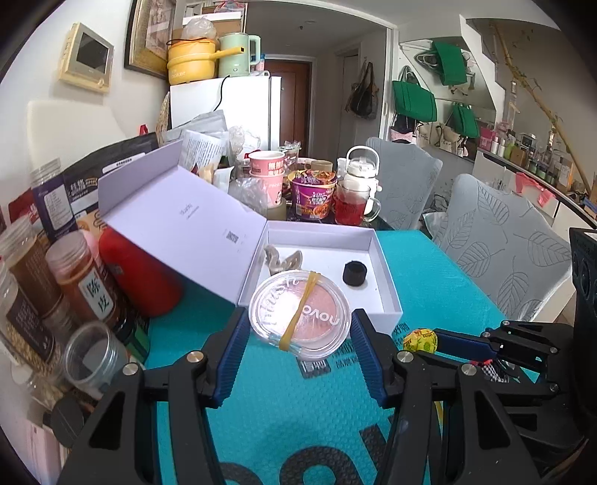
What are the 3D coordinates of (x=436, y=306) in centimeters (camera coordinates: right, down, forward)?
(25.2, 9.7, 35.3)

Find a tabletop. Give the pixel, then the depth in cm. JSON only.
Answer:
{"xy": [440, 298], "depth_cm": 36.5}

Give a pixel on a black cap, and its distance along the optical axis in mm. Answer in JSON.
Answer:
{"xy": [355, 274], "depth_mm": 379}

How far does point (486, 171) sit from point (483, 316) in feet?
4.888

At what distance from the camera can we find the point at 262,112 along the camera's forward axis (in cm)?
89.5

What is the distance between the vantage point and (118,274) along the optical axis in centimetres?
25.1

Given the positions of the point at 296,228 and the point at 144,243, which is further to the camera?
the point at 296,228

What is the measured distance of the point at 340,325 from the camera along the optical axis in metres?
0.111

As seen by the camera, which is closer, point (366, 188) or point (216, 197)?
point (216, 197)

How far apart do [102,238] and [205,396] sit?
0.308 metres

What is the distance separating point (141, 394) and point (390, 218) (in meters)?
0.907

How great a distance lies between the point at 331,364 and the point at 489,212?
58.1 centimetres

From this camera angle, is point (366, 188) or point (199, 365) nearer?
point (199, 365)

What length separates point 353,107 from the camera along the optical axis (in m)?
1.918

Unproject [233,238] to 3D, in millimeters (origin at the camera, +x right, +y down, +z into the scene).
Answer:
(-102, -21, 353)

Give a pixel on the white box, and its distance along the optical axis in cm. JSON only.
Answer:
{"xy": [384, 298], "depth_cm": 34.9}

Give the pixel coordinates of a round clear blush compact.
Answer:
[300,311]

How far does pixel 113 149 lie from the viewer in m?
0.257

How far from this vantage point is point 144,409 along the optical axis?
0.050 m

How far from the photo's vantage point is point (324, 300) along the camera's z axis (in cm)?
12.1

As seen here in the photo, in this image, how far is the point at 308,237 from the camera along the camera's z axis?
0.468 meters
